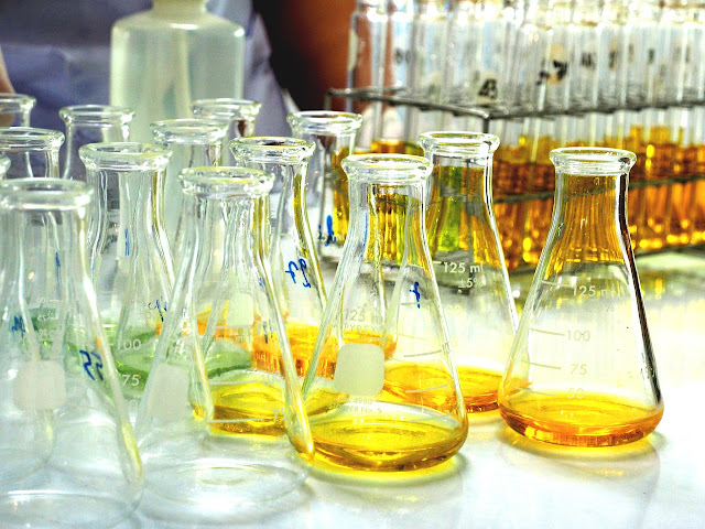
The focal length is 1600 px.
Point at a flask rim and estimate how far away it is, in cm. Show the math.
Pixel: (226, 182)
Endpoints: (179, 180), (273, 183)
Size in pixels = sqrt((273 - 179)^2 + (183 - 180)^2) = 94 px
Actual size ≈ 3.5 cm
Distance = focal length * actual size / size in pixels = 1600 * 3.5 / 94 = 59.6 cm
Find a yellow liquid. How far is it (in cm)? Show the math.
Pixel: (578, 419)
Endpoints: (500, 412), (658, 423)
Size in pixels = sqrt((658 - 500)^2 + (423 - 412)^2) = 158 px
Actual size ≈ 6.7 cm
Distance = focal length * actual size / size in pixels = 1600 * 6.7 / 158 = 67.8 cm
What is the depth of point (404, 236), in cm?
64.7
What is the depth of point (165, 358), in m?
0.605
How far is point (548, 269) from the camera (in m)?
0.697
